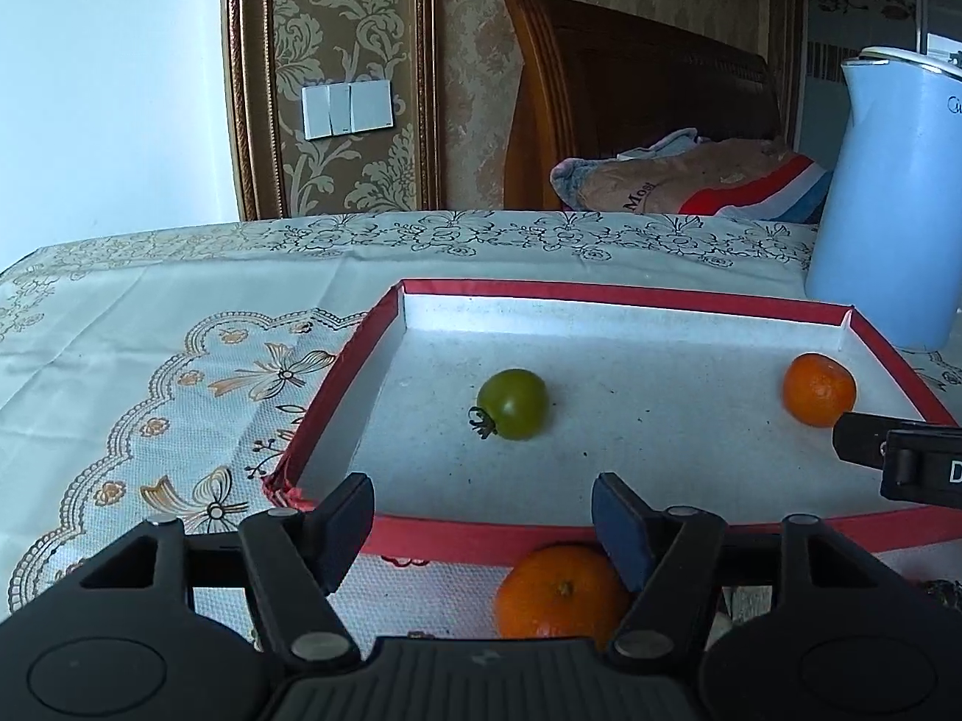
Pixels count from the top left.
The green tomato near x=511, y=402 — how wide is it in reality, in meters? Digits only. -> 0.033
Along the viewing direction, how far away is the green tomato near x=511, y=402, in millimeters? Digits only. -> 250
